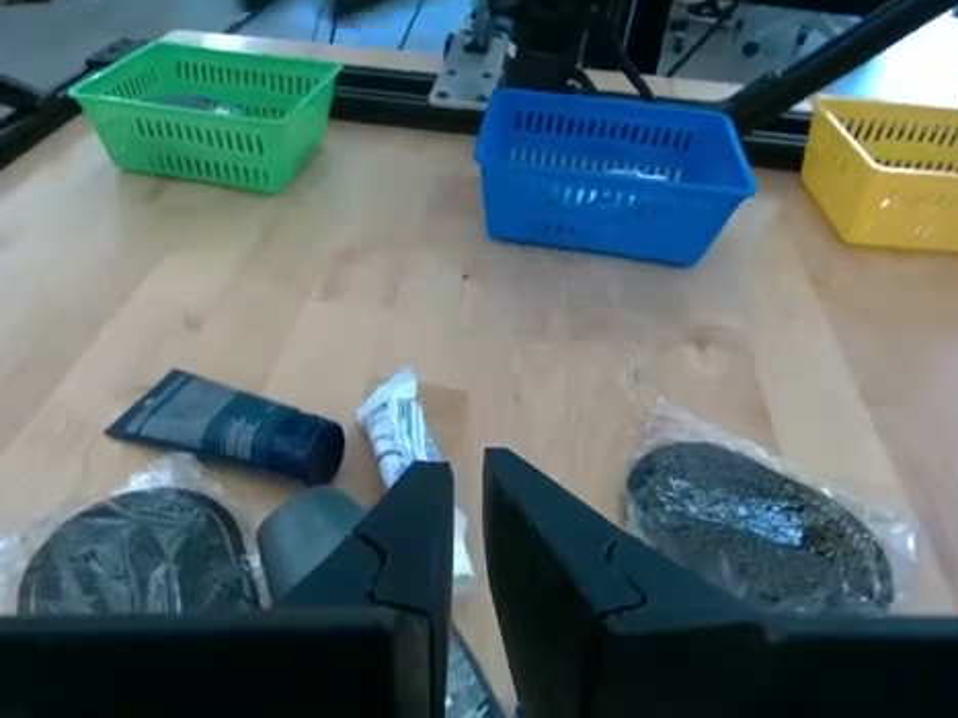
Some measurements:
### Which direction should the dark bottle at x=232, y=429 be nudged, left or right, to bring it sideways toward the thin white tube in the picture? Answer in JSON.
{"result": "right"}

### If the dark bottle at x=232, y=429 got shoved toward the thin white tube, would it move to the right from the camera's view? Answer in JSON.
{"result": "yes"}

